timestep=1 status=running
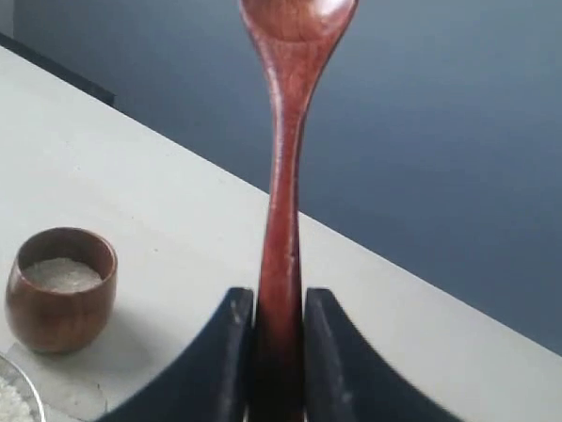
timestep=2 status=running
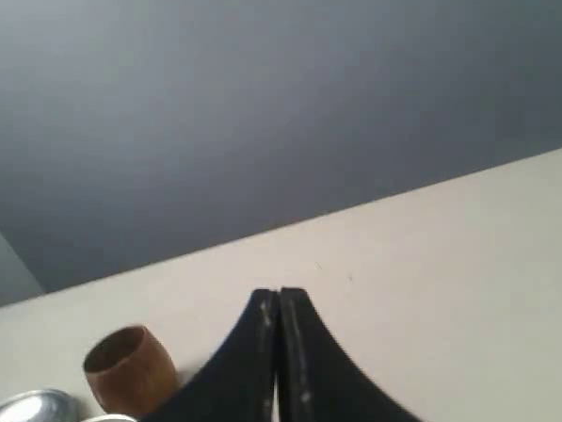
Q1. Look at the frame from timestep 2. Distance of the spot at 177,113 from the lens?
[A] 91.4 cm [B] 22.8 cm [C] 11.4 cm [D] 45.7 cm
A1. A

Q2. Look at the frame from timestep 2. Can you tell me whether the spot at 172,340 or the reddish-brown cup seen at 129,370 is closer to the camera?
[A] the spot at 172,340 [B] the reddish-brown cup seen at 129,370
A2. B

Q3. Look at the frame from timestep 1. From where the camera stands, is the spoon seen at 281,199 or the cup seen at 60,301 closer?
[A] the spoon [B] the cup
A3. A

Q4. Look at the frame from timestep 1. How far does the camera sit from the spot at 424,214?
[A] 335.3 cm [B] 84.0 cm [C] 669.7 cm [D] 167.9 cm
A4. B

